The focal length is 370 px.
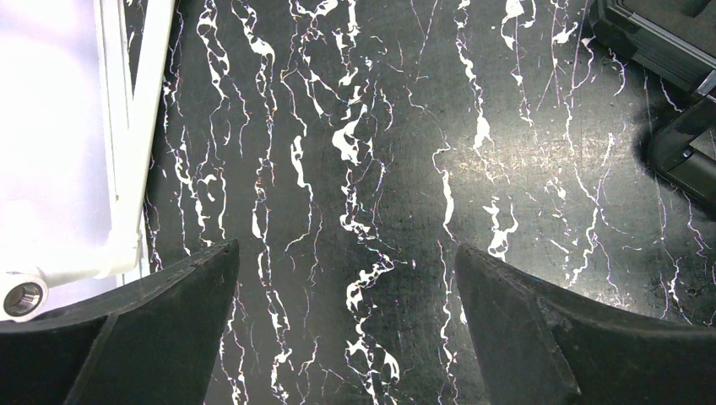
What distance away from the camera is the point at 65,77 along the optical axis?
17.64 inches

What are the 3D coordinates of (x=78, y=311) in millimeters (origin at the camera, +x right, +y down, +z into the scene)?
(-59, 23, 78)

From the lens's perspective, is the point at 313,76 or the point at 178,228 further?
the point at 178,228

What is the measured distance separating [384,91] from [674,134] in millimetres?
226

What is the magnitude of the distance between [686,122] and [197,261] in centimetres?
32.2

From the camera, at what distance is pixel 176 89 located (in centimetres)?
41.2

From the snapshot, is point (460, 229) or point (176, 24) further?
point (176, 24)

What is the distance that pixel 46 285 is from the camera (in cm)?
30.5

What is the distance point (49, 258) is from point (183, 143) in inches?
6.62

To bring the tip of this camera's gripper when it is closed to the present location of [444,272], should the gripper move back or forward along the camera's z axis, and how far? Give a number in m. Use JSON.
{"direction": "forward", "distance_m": 0.183}

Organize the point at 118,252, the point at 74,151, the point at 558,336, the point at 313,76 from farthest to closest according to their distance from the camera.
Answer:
the point at 74,151
the point at 118,252
the point at 313,76
the point at 558,336

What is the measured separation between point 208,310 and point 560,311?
101 millimetres

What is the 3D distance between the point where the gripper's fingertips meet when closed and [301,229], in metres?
0.227

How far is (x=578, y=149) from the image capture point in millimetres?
300

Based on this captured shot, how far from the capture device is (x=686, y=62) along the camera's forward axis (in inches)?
9.56

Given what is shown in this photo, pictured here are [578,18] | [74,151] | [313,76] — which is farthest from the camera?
[74,151]

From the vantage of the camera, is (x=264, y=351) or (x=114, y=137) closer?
(x=264, y=351)

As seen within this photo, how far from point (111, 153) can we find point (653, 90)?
57.4 cm

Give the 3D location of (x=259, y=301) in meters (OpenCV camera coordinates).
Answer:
(-0.097, 0.101, 0.386)

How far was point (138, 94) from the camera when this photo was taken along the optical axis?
39.9 cm

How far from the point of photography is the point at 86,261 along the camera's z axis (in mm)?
362

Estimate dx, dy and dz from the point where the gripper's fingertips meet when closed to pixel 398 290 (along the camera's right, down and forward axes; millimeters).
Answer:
(47, 62, 194)

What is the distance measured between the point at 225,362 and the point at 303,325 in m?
0.107

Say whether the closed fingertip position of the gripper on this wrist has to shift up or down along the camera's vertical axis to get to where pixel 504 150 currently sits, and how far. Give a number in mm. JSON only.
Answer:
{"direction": "up", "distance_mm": 66}

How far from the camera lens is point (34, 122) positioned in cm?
41.0

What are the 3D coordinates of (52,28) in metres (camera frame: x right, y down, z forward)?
(-0.368, -0.220, 0.445)

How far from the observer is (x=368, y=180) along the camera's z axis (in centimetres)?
35.1
